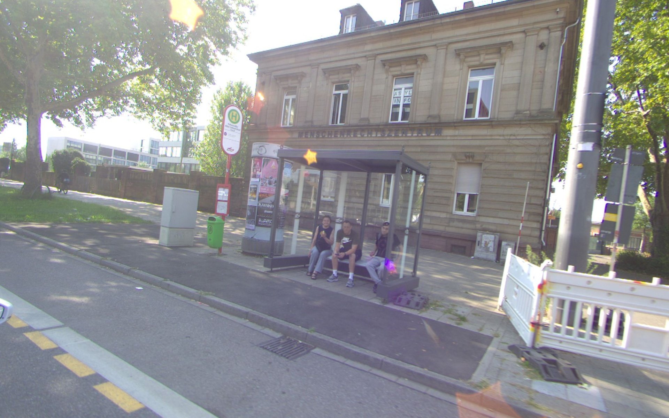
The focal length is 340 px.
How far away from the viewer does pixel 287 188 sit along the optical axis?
29.5 ft

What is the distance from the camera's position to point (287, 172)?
8.90 m

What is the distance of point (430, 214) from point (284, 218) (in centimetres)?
798

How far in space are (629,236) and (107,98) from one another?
1046 inches

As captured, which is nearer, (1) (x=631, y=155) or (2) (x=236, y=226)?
(1) (x=631, y=155)

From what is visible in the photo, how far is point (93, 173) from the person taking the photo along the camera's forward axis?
38575 millimetres

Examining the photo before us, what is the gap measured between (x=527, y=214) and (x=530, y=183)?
1.17m

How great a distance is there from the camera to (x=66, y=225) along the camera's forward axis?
10705mm

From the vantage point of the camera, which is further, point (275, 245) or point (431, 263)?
point (431, 263)

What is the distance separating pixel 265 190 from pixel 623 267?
69.5 ft

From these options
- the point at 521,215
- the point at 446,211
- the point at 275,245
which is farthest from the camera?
the point at 446,211

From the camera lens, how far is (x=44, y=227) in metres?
9.80

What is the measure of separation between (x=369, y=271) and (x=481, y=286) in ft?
10.8

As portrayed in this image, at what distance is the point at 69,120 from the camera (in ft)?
93.5

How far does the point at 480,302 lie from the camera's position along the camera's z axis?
21.8 ft

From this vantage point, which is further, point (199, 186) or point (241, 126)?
point (199, 186)

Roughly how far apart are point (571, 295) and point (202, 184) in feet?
76.2

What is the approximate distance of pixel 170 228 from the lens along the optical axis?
8683mm

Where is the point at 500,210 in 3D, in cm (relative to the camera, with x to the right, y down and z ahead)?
(647, -30, 1350)

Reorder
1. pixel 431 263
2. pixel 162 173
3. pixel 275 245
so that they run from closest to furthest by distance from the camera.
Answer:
pixel 275 245 → pixel 431 263 → pixel 162 173

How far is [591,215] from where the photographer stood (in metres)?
5.61

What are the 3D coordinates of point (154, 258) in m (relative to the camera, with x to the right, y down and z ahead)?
(-3.82, 0.81, 7.25)

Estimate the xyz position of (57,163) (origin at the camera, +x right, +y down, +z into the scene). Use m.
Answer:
(-28.98, -5.44, 35.74)
